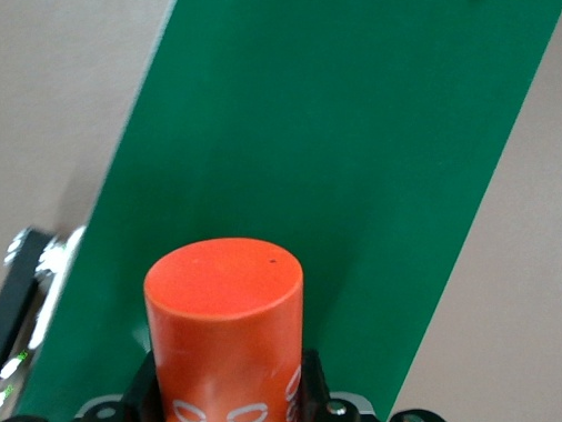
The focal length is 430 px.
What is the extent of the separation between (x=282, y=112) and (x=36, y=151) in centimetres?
13.0

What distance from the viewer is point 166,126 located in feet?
0.512

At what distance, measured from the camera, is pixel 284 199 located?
170 mm

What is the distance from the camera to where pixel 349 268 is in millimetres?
179

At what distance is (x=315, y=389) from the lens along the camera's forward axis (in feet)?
0.424

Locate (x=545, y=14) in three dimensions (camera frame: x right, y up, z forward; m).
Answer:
(0.112, 0.083, 0.186)

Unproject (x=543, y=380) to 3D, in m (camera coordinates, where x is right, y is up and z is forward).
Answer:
(0.184, -0.119, 0.309)

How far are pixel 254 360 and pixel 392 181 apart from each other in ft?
0.324

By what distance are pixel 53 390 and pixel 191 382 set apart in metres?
0.079

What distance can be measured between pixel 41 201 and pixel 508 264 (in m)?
0.284

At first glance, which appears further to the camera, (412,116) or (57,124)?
(57,124)

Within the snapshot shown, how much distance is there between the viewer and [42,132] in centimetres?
20.8

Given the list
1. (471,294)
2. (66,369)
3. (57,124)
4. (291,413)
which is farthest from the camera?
(471,294)

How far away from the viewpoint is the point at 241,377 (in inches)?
4.52

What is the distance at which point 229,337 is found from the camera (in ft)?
0.358

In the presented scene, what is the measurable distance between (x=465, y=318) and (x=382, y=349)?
126mm

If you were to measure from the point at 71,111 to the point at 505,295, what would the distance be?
0.287 meters

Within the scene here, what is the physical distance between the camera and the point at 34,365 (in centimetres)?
15.6

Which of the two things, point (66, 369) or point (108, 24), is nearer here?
point (66, 369)

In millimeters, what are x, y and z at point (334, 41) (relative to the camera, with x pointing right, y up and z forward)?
(21, 65, 166)

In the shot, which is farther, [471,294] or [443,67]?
[471,294]

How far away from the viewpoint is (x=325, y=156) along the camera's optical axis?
0.172 metres

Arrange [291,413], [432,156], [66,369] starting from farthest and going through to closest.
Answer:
[432,156]
[66,369]
[291,413]
